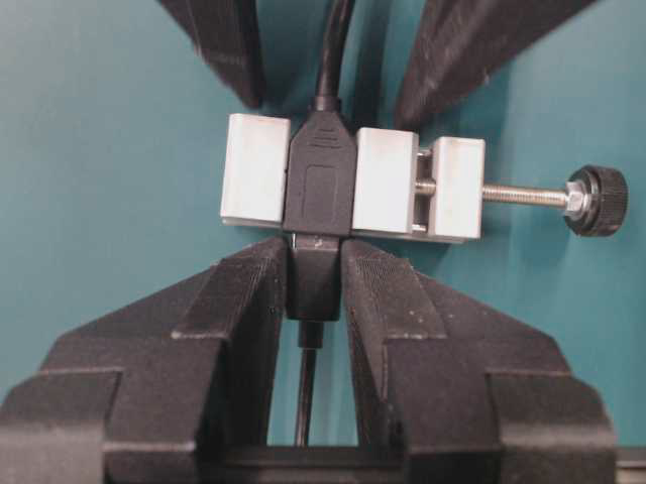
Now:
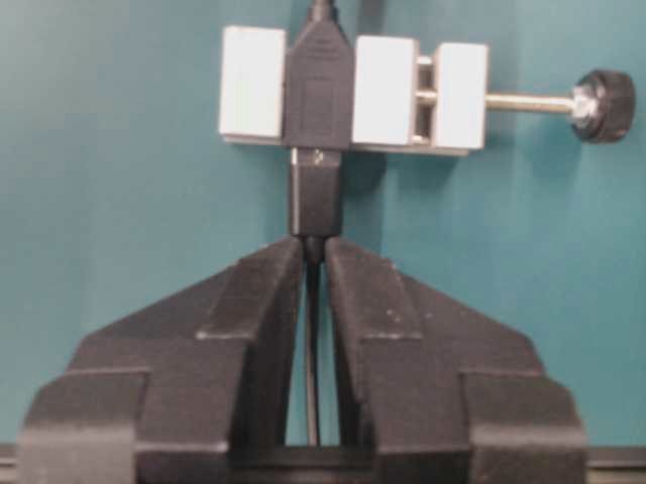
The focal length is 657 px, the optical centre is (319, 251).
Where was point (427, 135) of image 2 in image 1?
[425, 224]
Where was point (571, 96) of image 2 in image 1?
[565, 190]
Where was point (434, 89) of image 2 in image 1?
[433, 179]
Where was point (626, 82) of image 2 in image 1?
[618, 178]
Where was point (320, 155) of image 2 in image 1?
[319, 241]
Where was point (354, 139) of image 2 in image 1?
[354, 226]
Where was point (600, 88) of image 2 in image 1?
[593, 183]
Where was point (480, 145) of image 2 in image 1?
[477, 235]
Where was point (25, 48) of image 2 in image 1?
[31, 124]
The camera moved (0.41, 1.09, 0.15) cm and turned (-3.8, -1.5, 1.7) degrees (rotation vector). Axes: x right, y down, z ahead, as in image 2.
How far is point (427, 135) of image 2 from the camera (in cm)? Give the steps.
Same point in image 1: (425, 224)
Lens distortion: small
Without the rotation = (425, 224) rotated by (3.8, 1.5, -1.7) degrees = (442, 177)
Disparity in y = 177 − 135 = 42 px
Pixels from centre = 177 − 251 = -74 px
Depth = (focal length × move down − pixels from centre × move ahead) / disparity = (657 × 1.09 − (-74) × 0.15) / 42 = (716.13 − (-11.1)) / 42 = 727.23 / 42 = 17.3 cm
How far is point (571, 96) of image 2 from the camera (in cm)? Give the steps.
Same point in image 1: (565, 190)
Lens distortion: small
Without the rotation = (565, 190) rotated by (3.8, 1.5, -1.7) degrees = (584, 137)
Disparity in y = 137 − 96 = 41 px
Pixels from centre = 137 − 251 = -114 px
Depth = (focal length × move down − pixels from centre × move ahead) / disparity = (657 × 1.09 − (-114) × 0.15) / 41 = (716.13 − (-17.1)) / 41 = 733.23 / 41 = 17.9 cm
